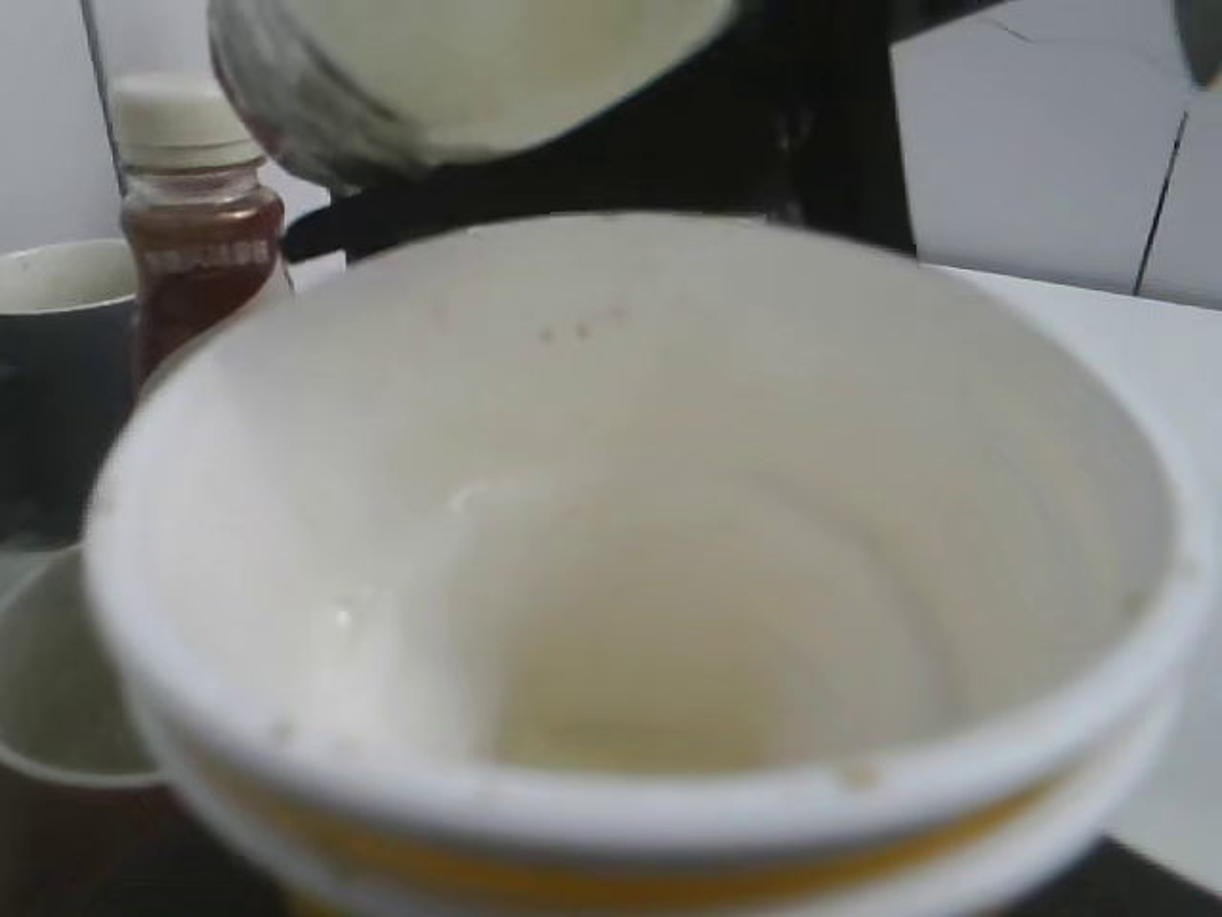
Q: What's the physical length of the bottle at (201,220)? Answer in a sentence.
A: In the real world, the longest dimension of the bottle at (201,220) is about 2.2 in.
Q: I want to know how far the bottle at (201,220) is from the camera. Answer in a sentence.
A: Along the camera's viewing axis, the bottle at (201,220) is 8.5 in out.
Q: Where along the depth axis is the cup at (41,488), counting from the camera? Answer in a sentence.
A: In this image, the depth of the cup at (41,488) is roughly 12.2 in.
